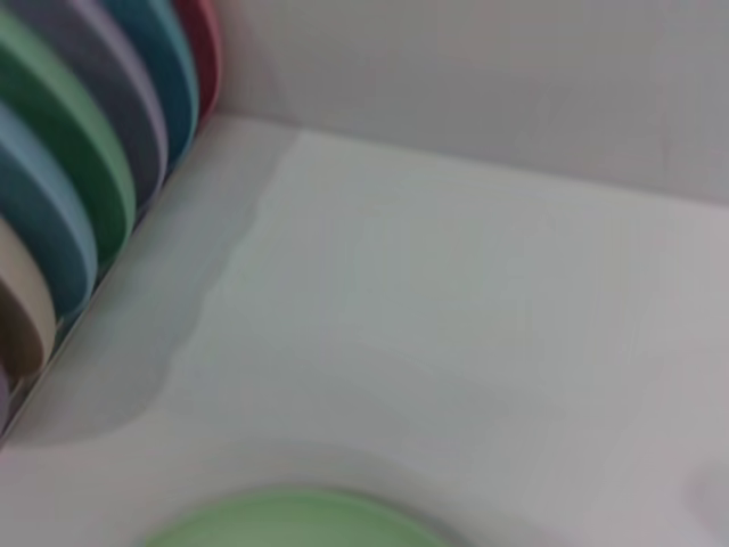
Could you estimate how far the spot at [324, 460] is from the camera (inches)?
12.0 inches.

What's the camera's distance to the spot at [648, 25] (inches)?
12.2 inches.

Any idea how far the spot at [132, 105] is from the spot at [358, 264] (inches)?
5.3 inches.

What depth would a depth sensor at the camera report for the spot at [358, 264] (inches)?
14.5 inches.

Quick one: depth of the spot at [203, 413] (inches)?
13.0 inches.

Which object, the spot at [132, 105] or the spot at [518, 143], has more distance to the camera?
The spot at [518, 143].

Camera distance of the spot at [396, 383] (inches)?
12.7 inches.

